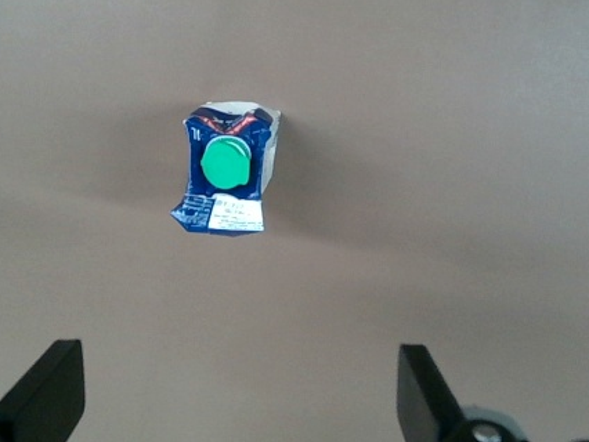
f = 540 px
[request] In gripper-forward terms, how far away is the blue carton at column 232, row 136 from the tips, in mm?
[reply] That'd be 197mm.
[request] to point at the blue carton how must the gripper move in left right and up down
(in mm)
[reply] The offset is 19mm left and 55mm up.
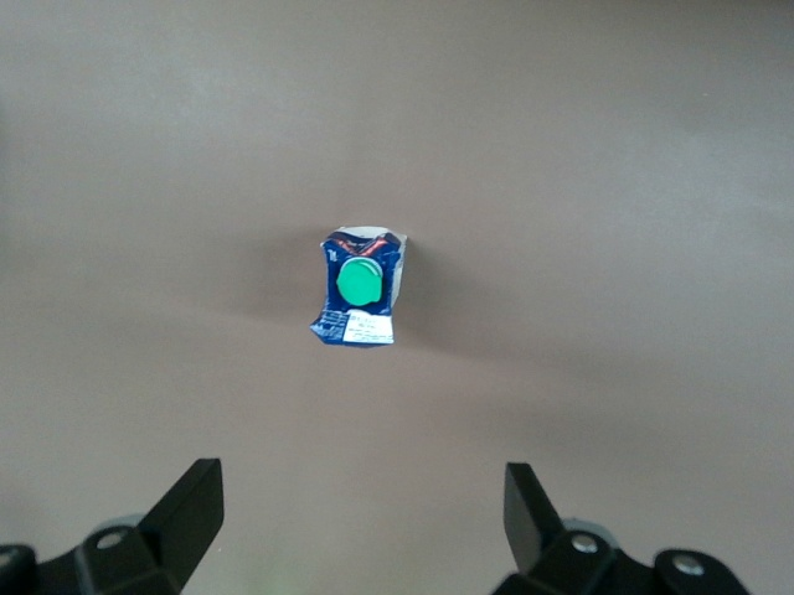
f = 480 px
[request] In gripper-forward terms, how far away is the blue carton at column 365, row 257 from the tips, in mm?
[reply] That'd be 196mm.
[request] to point at the blue carton how must the gripper move in left right and up down
(in mm)
[reply] The offset is 13mm left and 68mm up.
